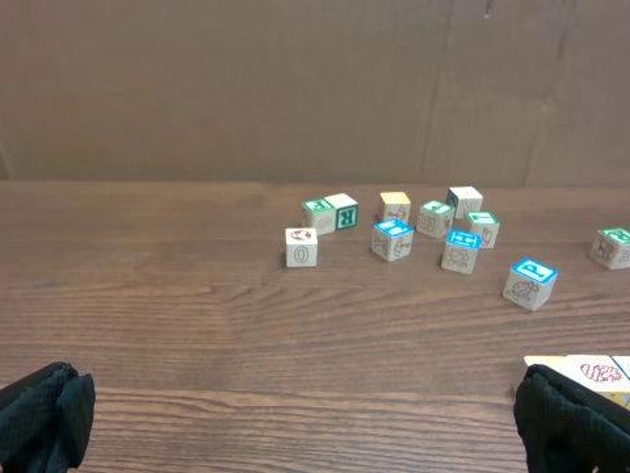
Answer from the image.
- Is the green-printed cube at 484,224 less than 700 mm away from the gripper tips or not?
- yes
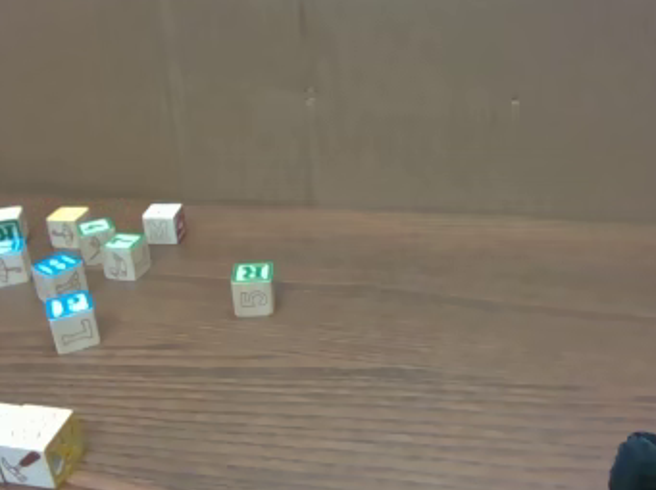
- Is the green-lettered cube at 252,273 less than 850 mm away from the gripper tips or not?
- yes
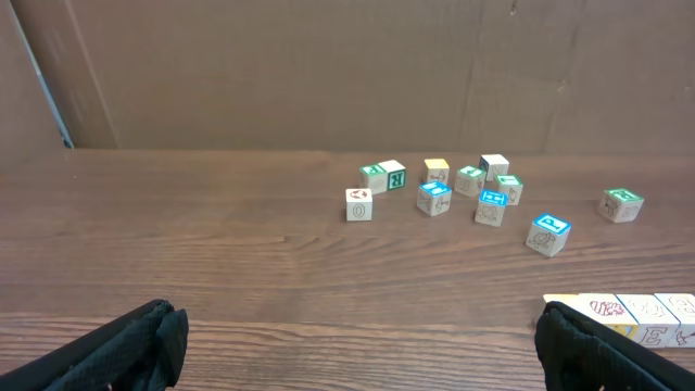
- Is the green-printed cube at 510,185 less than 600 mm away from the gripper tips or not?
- yes
